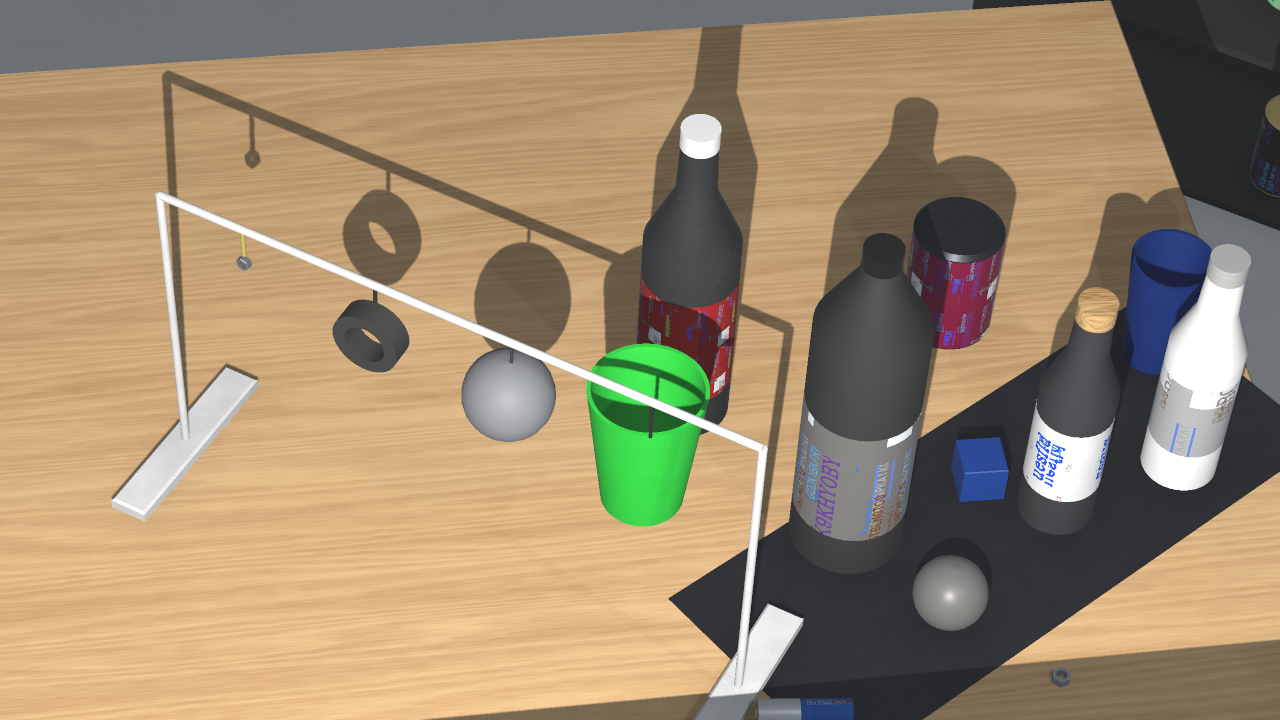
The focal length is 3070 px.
The bottle near (861, 414) and point (61, 30): which is further from the camera?
=> Point (61, 30)
From this vantage point, how far off is the ball near (508, 395) in m?
=> 2.12 meters
What's the distance from my viewpoint to point (928, 635) in m?
=> 2.31 meters
